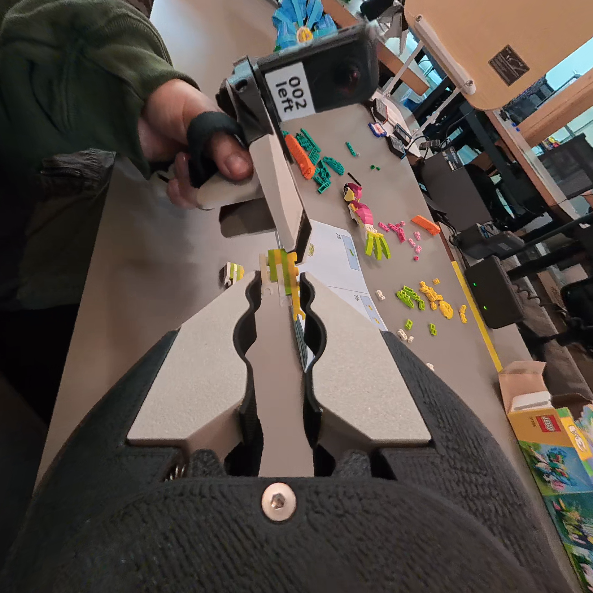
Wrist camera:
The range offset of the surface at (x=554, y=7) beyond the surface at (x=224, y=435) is 517 mm.
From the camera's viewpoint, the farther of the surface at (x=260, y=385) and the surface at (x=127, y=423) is the surface at (x=260, y=385).
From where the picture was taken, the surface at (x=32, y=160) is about 233 mm away.
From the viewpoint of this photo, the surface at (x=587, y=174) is 2130 mm away.
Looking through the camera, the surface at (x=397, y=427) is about 67 mm away.
